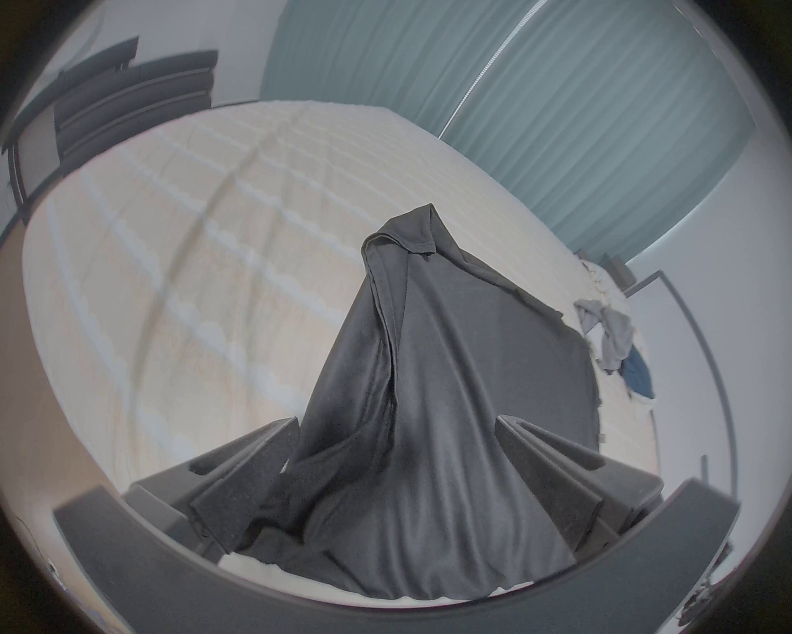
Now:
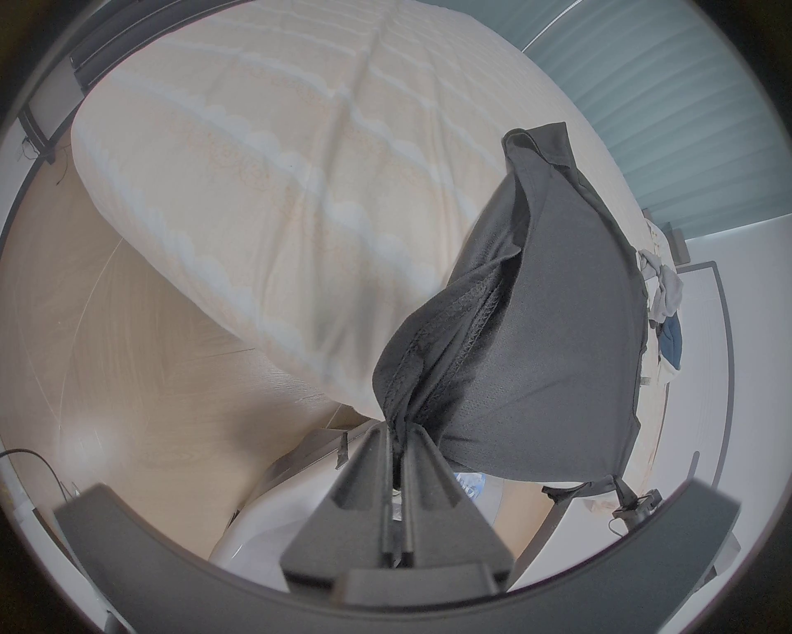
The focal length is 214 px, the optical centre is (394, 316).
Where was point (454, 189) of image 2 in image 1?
[249, 368]
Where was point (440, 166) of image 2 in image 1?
[237, 345]
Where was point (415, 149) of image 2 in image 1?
[213, 331]
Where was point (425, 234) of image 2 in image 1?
[210, 429]
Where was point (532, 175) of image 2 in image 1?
[366, 310]
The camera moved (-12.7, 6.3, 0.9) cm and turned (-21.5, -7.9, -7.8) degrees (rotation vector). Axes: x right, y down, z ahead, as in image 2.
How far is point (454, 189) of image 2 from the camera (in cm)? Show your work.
Same point in image 1: (249, 368)
Lens distortion: too large to triangulate
Estimated depth: about 13.7 cm
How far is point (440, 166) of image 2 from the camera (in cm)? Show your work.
Same point in image 1: (237, 345)
Lens distortion: too large to triangulate
Estimated depth: about 13.5 cm
